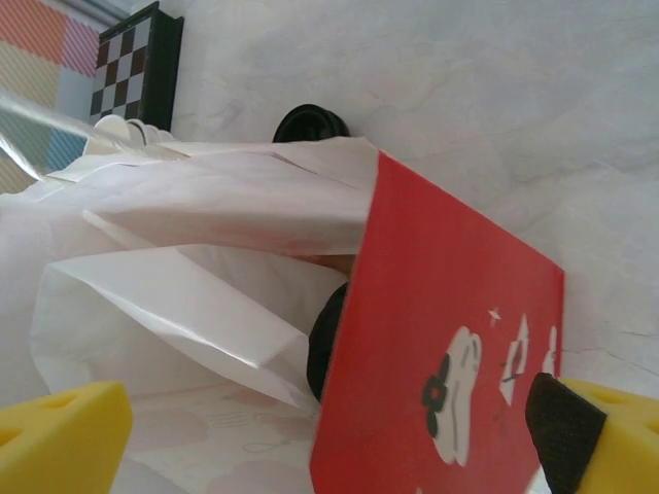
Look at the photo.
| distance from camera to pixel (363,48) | 39.4 cm |
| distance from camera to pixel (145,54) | 56.8 cm |
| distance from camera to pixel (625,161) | 26.1 cm |
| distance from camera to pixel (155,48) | 56.7 cm |
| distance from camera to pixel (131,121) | 35.1 cm |
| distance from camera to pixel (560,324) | 26.5 cm |
